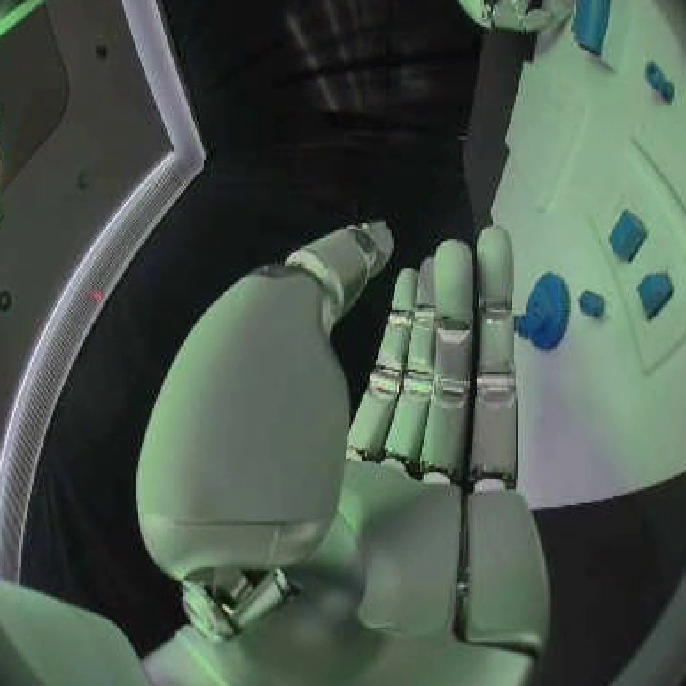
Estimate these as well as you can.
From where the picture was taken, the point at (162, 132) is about 0.970 metres away.
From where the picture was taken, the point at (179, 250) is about 0.951 metres away.
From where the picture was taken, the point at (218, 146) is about 1.273 metres away.
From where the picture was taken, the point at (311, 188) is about 1.034 metres away.
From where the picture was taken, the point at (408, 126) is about 0.988 metres away.
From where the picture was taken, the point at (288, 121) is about 1.105 metres away.
